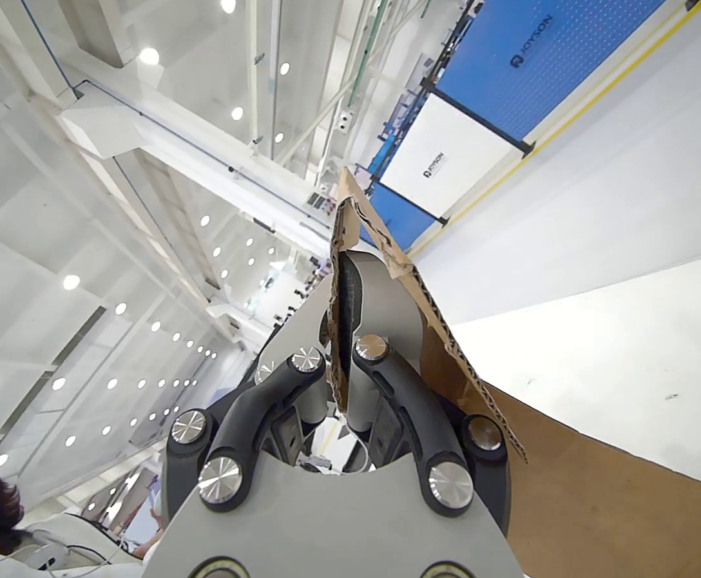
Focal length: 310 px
Guess how far pixel (46, 235) is from the lens. Measure in feet.
Answer: 9.7 ft
How far is pixel (58, 20) located from pixel (216, 165)? Measure in feet.
Answer: 5.4 ft
Estimate, in the real 3D scene, the distance from pixel (1, 277) to pixel (497, 19). Measure in feet.
Answer: 16.0 ft
Let me know the depth of pixel (497, 19). Measure in feet.
Answer: 6.7 ft
